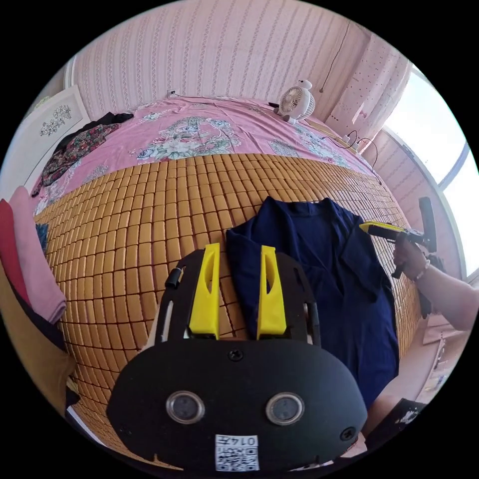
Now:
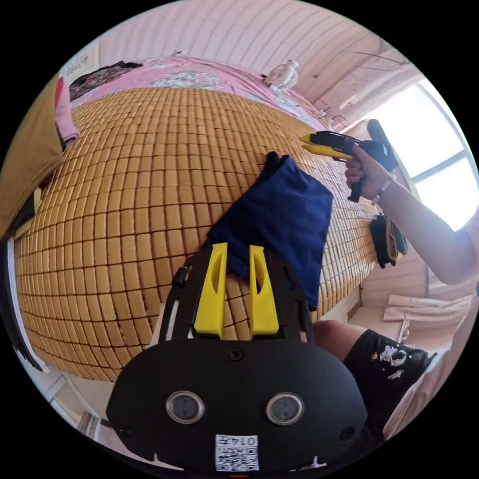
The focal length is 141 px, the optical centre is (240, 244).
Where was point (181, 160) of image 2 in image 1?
hidden
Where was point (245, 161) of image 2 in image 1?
hidden
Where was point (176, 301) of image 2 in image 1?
on the gripper
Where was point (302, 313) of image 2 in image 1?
on the gripper
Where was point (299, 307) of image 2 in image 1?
on the gripper
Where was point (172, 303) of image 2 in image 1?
on the gripper
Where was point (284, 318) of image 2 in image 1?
on the gripper
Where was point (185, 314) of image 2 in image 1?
on the gripper
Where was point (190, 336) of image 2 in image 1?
on the gripper
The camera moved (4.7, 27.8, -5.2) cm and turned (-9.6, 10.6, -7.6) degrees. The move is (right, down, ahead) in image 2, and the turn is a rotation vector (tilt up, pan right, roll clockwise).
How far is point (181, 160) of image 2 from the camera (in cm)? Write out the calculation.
Same point in image 1: hidden, so can't triangulate
Depth by eye ≈ 21.0 cm
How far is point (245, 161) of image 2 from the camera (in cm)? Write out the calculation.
Same point in image 1: hidden, so can't triangulate
Depth by eye ≈ 26.7 cm
